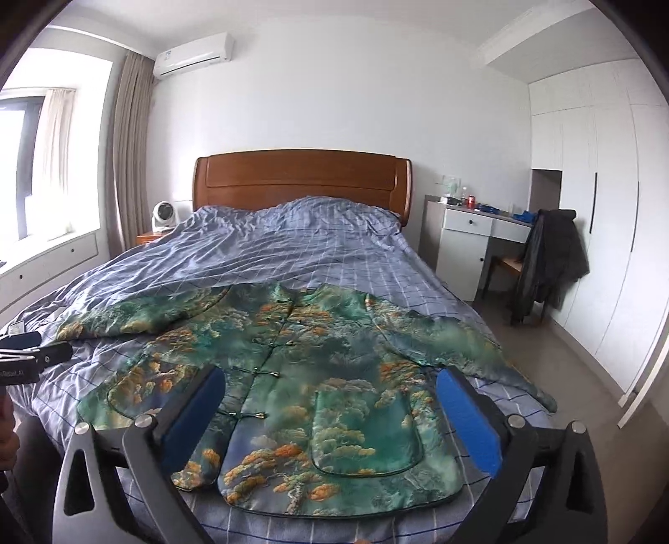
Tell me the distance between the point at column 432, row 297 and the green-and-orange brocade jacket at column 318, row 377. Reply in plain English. The real-world distance between the point at column 432, row 297 and the green-and-orange brocade jacket at column 318, row 377 is approximately 18.5 inches.
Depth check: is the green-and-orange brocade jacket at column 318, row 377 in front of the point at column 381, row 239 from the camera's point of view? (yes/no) yes
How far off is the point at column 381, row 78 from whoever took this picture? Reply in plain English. Along the camera's viewing axis, the point at column 381, row 78 is 62.6 inches out.
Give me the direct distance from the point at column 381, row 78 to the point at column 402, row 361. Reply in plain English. The 3D distance between the point at column 381, row 78 and the point at column 402, row 361 comes to 88.7 inches.
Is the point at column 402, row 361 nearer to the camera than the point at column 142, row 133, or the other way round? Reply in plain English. Comparing how far the point at column 142, row 133 and the point at column 402, row 361 are from the camera, the nearer is the point at column 402, row 361.
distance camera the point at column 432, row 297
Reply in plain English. The distance between the lens and the point at column 432, row 297 is 28.1 inches.
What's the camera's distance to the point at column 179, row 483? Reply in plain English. From the viewpoint of this photo, the point at column 179, row 483 is 7.6 inches away.
